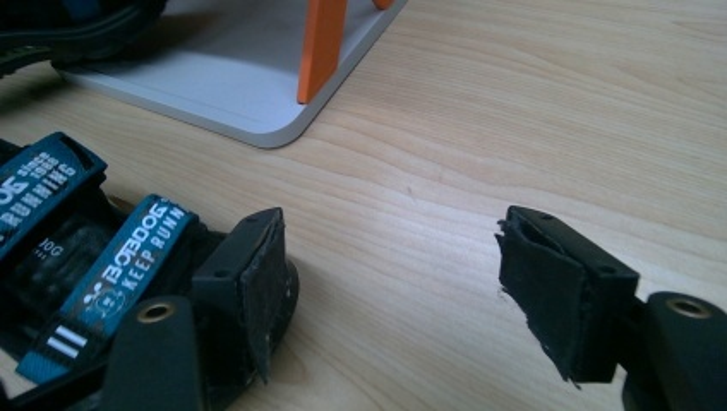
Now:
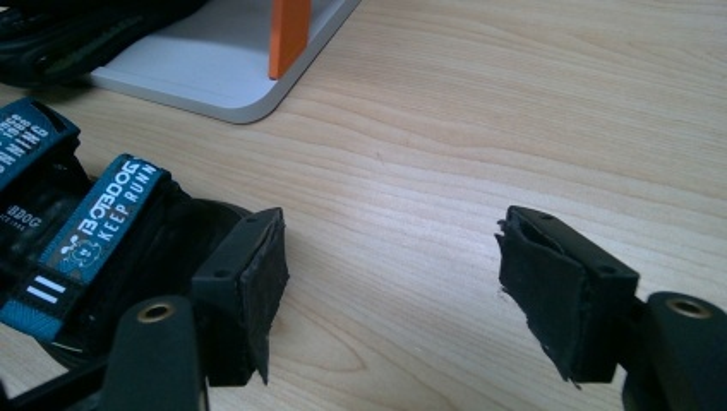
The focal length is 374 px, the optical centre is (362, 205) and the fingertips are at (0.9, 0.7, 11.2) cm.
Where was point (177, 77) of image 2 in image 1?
[203, 96]
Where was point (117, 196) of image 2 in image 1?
[143, 241]
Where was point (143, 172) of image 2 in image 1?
[170, 216]
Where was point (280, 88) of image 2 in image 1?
[308, 112]
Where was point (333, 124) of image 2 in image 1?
[362, 153]
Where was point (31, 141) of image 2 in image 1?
[58, 181]
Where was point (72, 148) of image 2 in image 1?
[99, 182]
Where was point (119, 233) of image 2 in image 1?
[143, 281]
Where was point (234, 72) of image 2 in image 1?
[261, 94]
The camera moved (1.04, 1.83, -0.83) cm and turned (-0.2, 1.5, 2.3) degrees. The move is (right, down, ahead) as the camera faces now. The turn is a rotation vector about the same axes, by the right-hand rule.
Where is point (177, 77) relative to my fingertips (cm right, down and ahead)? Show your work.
In image 1: (203, 96)
Lens distortion: small
With the camera's turn undone = (203, 96) rotated by (0.2, -1.5, -2.3) degrees = (187, 100)
Parallax in y = 100 - 77 = 23 px
Pixels from centre = 100 - 205 = -105 px
Depth = (focal length * move down - pixels from centre * move ahead) / parallax = (374 * 1.83 - (-105) * (-0.83)) / 23 = (684.42 - 87.15) / 23 = 597.27 / 23 = 26.0 cm
Right of the camera = (x - centre x) * depth / focal length = (177 - 362) * 26.0 / 374 = -12.9 cm
Down from the camera = (y - centre y) * depth / focal length = (77 - 205) * 26.0 / 374 = -8.9 cm
From the fingertips = (right, down, depth) - fingertips = (-12.9, -8.9, 26.0) - (0.9, 0.7, 11.2) = (-13.8, -9.6, 14.8) cm
Between the fingers? no
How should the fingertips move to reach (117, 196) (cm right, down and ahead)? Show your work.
In image 1: (143, 241)
Lens distortion: small
With the camera's turn undone = (143, 241) rotated by (0.2, -1.5, -2.3) degrees = (131, 249)
Parallax in y = 249 - 196 = 53 px
Pixels from centre = 249 - 205 = 44 px
Depth = (focal length * move down - pixels from centre * move ahead) / parallax = (374 * 1.83 - 44 * (-0.83)) / 53 = (684.42 - (-36.52)) / 53 = 720.94 / 53 = 13.6 cm
Right of the camera = (x - centre x) * depth / focal length = (117 - 362) * 13.6 / 374 = -8.9 cm
Down from the camera = (y - centre y) * depth / focal length = (196 - 205) * 13.6 / 374 = -0.3 cm
From the fingertips = (right, down, depth) - fingertips = (-8.9, -0.3, 13.6) - (0.9, 0.7, 11.2) = (-9.8, -1.0, 2.4) cm
Between the fingers? no
